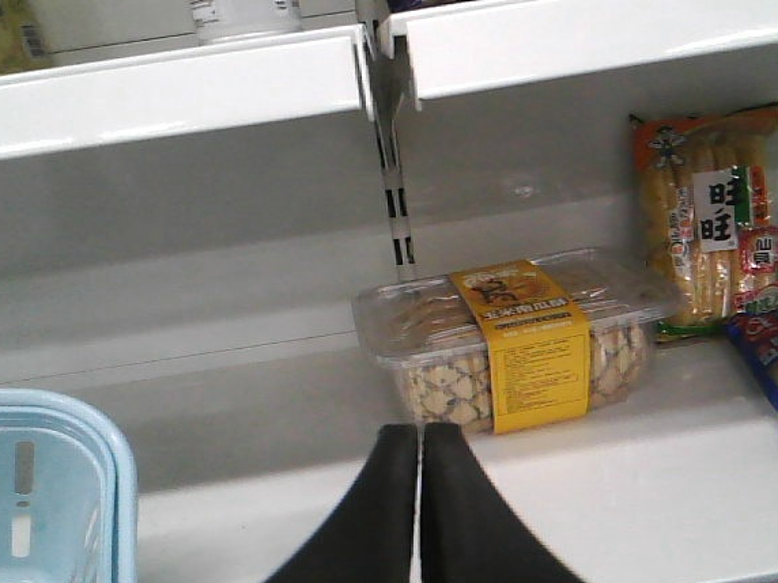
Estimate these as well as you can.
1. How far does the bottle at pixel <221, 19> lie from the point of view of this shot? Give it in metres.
0.310 metres
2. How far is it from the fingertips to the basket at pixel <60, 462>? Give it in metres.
0.272 metres
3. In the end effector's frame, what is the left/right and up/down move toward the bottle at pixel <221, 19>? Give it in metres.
0.089 metres left / 0.082 metres up
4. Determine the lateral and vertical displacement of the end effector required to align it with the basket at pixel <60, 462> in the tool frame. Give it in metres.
0.171 metres left / 0.116 metres down
